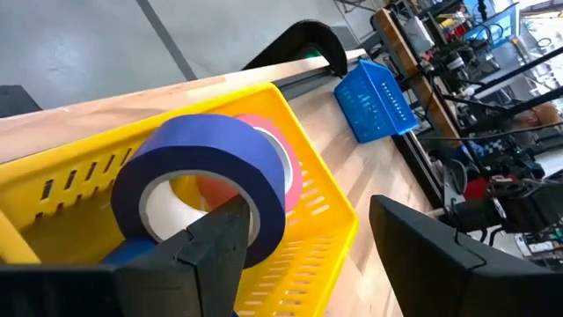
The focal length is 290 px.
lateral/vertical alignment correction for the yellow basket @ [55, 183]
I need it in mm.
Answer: left by 82mm, then up by 18mm
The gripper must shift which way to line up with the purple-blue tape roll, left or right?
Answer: left
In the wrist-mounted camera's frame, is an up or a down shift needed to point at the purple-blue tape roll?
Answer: up
